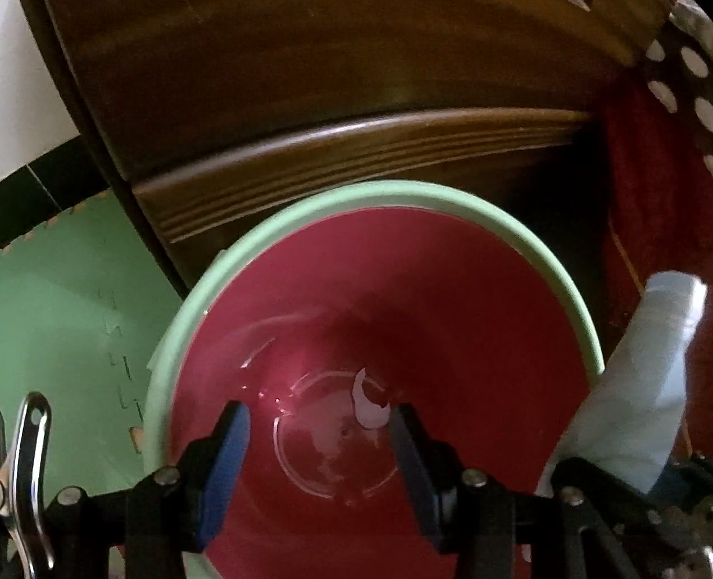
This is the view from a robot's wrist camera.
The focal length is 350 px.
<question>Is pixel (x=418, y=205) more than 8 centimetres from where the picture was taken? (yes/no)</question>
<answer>Yes.</answer>
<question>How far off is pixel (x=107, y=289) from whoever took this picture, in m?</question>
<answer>Roughly 0.384 metres.</answer>
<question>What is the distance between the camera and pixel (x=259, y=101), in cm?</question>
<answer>Roughly 11.9 centimetres.</answer>
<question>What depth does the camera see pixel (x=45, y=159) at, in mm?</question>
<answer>Roughly 329 millimetres.</answer>
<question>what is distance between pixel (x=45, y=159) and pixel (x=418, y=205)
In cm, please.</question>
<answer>Roughly 53.2 centimetres.</answer>
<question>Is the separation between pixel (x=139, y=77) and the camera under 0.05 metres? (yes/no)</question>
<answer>No.</answer>
